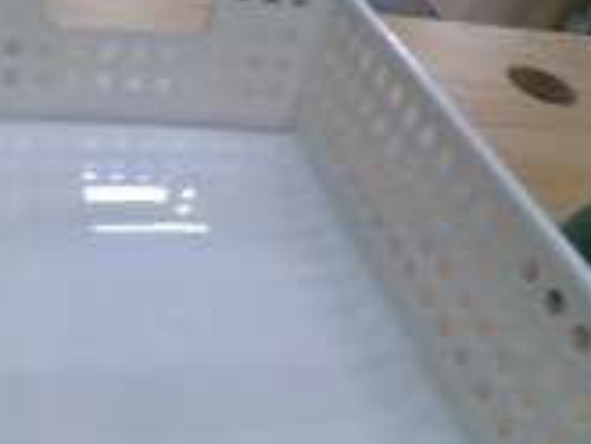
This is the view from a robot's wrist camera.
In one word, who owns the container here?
Unknown
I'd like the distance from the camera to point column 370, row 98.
Roughly 359 millimetres from the viewpoint.
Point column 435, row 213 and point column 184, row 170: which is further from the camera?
That would be point column 184, row 170.
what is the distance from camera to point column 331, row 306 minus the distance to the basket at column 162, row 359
49 millimetres more distance.
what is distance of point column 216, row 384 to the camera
Looks like 281 millimetres.
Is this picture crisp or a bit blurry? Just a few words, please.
A bit blurry
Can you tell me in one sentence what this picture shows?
It shows a close view into an empty pale grey or white plastic basket with perforated sides, resting on a light wooden surface.
